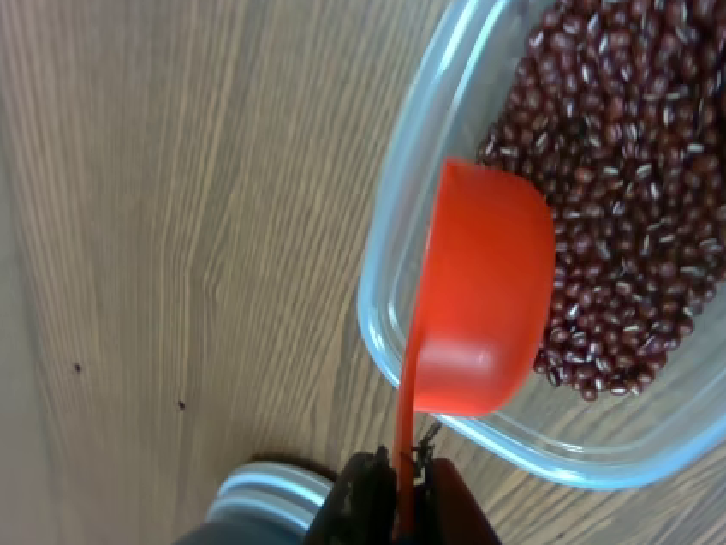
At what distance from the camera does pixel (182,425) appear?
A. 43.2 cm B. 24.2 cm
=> A. 43.2 cm
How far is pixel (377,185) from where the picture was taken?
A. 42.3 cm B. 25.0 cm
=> B. 25.0 cm
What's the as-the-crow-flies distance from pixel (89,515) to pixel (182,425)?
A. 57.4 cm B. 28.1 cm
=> B. 28.1 cm
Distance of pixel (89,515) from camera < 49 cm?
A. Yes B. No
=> B. No
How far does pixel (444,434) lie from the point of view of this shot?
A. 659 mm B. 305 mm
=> B. 305 mm
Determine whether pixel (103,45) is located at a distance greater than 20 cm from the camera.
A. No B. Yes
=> B. Yes
